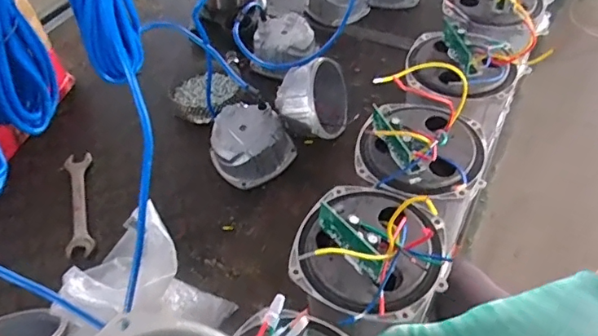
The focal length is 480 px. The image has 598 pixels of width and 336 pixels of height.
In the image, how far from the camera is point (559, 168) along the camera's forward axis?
6.807 feet

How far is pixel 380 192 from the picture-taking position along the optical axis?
48.8 centimetres

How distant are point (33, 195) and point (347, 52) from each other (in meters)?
0.668

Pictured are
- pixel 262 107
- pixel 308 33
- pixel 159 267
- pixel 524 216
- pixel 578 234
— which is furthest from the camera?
pixel 578 234

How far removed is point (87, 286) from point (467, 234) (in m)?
1.338

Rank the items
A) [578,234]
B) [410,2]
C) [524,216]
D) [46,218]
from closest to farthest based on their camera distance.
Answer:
[46,218] < [410,2] < [524,216] < [578,234]

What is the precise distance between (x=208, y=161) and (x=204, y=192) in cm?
7.4

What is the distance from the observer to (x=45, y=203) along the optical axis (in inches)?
34.37

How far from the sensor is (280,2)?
1202 millimetres

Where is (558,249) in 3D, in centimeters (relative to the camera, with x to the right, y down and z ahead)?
(95.1, 30.0, 176.9)

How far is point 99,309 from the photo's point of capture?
0.498m

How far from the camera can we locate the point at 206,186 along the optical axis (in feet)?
2.679

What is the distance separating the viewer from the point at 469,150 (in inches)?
20.26

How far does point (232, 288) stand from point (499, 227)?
1.315 m

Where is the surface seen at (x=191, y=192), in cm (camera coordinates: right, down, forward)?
(-17.9, 4.0, 80.9)

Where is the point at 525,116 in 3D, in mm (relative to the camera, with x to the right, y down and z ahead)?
(952, -217, 2025)

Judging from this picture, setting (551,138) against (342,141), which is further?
(551,138)

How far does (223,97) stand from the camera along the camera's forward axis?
3.029 ft

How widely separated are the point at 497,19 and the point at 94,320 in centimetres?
62.8

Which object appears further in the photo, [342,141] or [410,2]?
[410,2]

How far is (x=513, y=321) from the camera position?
284 mm

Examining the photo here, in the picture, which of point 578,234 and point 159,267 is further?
point 578,234

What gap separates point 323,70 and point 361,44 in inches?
7.53
